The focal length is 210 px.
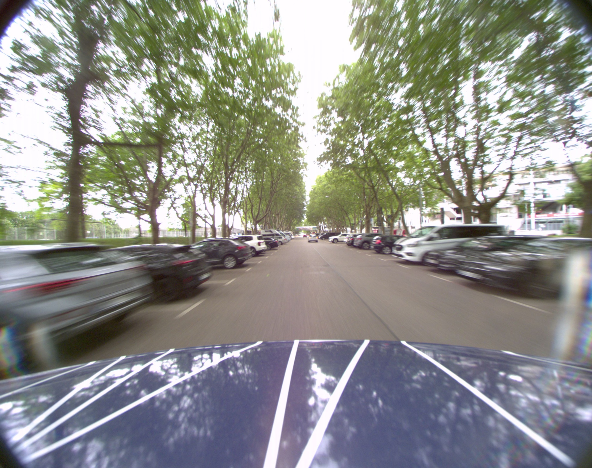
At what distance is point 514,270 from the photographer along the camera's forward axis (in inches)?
188

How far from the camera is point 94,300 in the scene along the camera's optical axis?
116 inches

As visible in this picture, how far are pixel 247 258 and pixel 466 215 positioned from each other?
13.7m

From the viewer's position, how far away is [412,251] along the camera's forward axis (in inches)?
379

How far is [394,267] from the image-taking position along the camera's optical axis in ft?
30.7

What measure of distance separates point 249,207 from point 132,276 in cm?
6176

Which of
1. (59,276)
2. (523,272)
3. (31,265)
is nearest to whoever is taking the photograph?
(31,265)

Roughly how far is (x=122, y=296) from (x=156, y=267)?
172cm

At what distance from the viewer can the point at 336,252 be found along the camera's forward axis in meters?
16.6

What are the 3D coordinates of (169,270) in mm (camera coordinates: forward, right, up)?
(5028, -3098, -817)

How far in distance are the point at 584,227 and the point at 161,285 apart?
2267 centimetres

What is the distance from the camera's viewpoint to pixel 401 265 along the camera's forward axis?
32.7ft

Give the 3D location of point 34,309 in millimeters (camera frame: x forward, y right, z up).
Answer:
(2430, -3067, -852)

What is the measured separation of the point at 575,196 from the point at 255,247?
134 feet

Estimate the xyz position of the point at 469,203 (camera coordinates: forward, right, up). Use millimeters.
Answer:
(13009, 10762, 2051)

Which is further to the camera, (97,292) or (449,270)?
(449,270)

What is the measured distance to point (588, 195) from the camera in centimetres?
1277

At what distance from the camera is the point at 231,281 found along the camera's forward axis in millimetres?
7687

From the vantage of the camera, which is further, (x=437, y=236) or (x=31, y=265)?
(x=437, y=236)

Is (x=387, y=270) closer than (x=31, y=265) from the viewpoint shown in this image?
No

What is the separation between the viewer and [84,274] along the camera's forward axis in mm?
3285

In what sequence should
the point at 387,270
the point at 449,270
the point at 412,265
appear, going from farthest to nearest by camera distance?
the point at 412,265
the point at 387,270
the point at 449,270

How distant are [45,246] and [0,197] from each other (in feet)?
34.0
